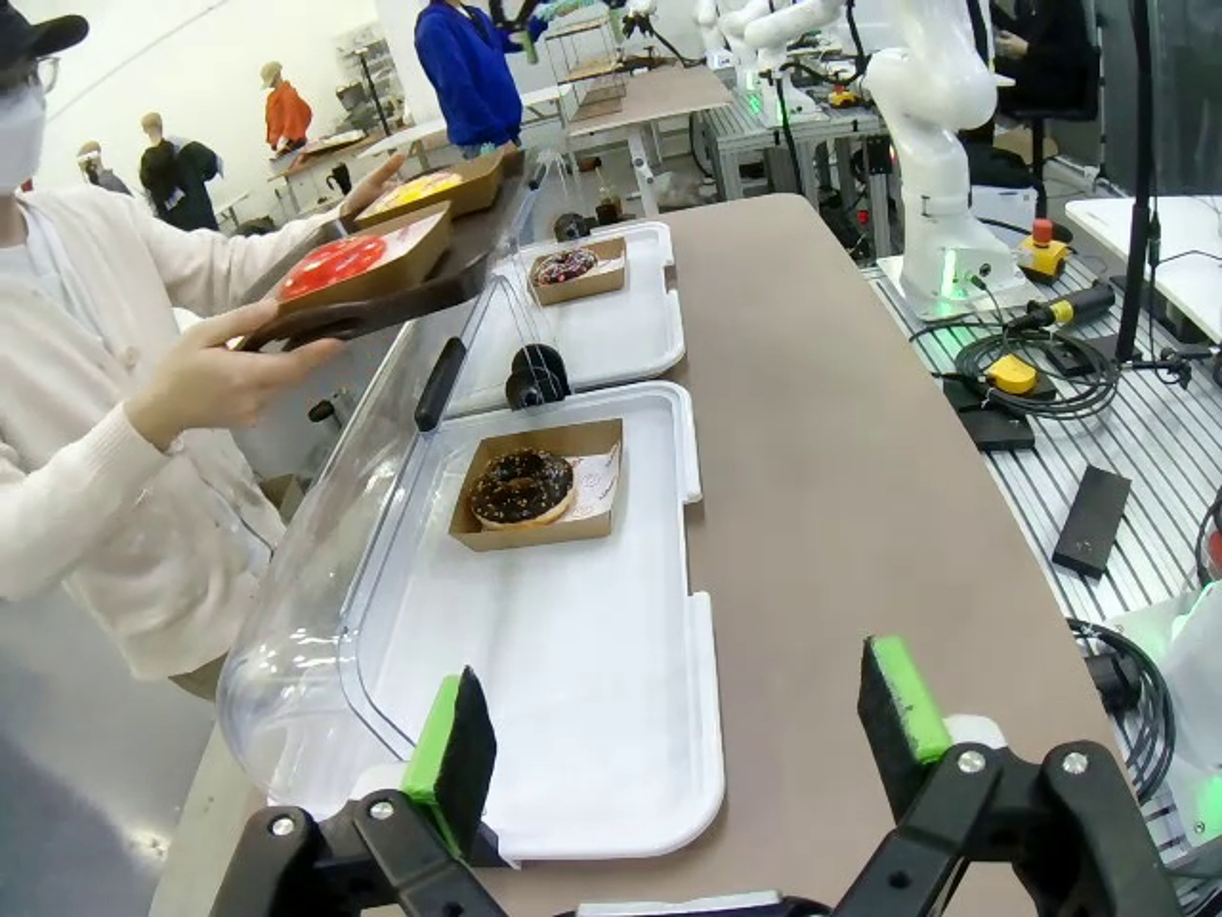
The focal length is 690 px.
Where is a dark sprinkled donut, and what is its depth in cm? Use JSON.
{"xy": [566, 266], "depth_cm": 94.3}
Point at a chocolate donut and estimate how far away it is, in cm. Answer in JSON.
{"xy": [524, 488], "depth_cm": 59.0}
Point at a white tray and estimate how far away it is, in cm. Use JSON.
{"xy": [583, 639], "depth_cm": 48.3}
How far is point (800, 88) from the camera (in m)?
2.53
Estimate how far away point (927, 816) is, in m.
0.08
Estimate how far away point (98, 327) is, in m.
0.51
